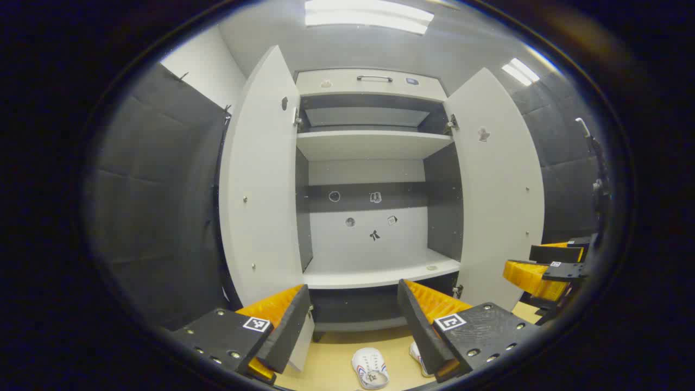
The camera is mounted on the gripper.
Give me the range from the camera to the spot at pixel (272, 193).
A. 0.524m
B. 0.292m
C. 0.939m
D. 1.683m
B.
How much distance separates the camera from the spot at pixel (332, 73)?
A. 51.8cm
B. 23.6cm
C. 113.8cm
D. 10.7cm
A.
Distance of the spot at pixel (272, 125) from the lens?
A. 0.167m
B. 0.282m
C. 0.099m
B.
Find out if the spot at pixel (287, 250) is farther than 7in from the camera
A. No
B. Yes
B.
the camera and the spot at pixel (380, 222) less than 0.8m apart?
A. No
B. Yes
B.
